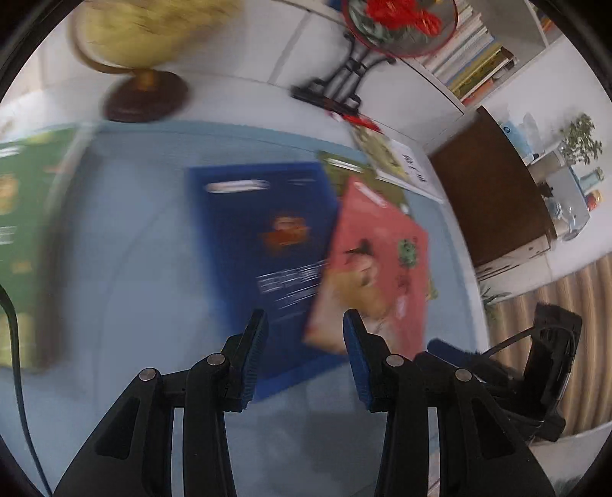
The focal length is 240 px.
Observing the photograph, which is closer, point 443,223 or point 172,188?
point 172,188

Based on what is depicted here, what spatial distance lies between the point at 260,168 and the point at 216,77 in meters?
0.25

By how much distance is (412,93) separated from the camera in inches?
15.49

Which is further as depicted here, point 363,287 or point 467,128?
point 467,128

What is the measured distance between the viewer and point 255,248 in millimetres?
217

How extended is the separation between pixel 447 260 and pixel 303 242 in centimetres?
30.0

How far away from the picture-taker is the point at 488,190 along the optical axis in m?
0.45

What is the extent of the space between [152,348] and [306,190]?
0.22 metres

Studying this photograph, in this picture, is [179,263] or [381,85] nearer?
[179,263]

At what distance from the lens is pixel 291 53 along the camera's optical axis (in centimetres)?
30.2

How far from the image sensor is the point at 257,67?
0.32 metres

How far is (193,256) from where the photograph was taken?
192 millimetres

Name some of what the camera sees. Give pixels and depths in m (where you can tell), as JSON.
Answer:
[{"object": "globe", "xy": [145, 50]}, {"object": "blue book", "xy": [264, 245], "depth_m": 0.221}, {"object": "pale blue mat", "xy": [134, 237], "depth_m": 0.171}, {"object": "red book", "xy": [383, 264], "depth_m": 0.273}, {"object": "green book", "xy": [23, 237]}]

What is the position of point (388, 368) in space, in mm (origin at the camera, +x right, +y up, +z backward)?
(28, -38, -68)

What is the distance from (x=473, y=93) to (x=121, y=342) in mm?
815

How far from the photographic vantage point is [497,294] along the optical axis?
121.7cm

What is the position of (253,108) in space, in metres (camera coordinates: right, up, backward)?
(-0.077, 0.226, -0.309)

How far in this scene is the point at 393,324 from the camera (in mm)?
249
